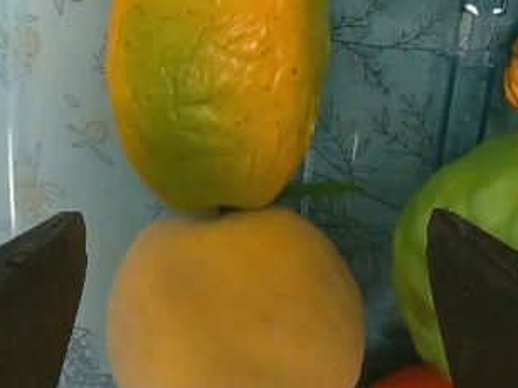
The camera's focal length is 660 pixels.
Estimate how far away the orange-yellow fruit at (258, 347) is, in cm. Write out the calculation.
Real size: about 7.2 cm
Edge pixels: (111, 364), (364, 335)
Size in pixels = sqrt((364 - 111)^2 + (364 - 335)^2) = 255 px
Depth = focal length * real size / size in pixels = 660 * 7.2 / 255 = 18.6 cm
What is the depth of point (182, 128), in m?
0.166
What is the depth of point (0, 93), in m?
0.249
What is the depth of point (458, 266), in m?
0.125
